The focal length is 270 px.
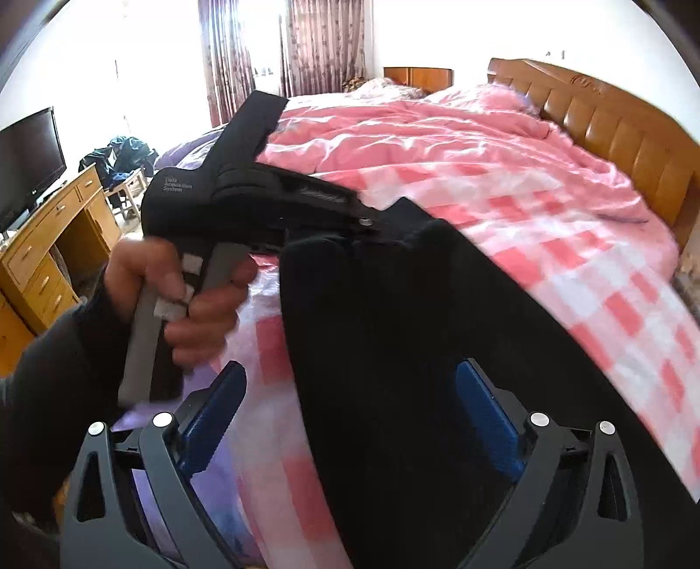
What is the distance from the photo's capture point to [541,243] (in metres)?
0.275

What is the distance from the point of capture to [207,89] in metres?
2.527

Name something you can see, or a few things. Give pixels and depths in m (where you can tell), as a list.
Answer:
- TV [30, 162]
- crumpled pink quilt [415, 131]: 0.681 m
- pants [415, 350]: 0.176 m
- wooden headboard [612, 131]

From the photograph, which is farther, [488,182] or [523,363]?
[488,182]

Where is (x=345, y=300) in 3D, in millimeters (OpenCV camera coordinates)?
(-4, 7, 202)

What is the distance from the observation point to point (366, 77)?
3159 mm

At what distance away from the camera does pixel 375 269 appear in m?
0.211

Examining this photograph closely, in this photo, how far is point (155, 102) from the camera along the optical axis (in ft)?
7.364

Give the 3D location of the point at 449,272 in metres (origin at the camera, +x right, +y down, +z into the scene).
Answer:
(0.078, -0.014, 0.204)

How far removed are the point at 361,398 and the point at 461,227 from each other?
23.7 cm

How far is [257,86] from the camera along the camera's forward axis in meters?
2.860

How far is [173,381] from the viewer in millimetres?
120

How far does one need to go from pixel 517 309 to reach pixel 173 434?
0.219 metres

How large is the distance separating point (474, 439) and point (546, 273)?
200 mm

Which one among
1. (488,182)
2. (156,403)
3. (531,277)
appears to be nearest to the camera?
(156,403)

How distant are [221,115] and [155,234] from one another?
13.323 feet

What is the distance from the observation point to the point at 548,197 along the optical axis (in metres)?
0.360

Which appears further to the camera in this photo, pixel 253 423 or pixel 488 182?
pixel 488 182
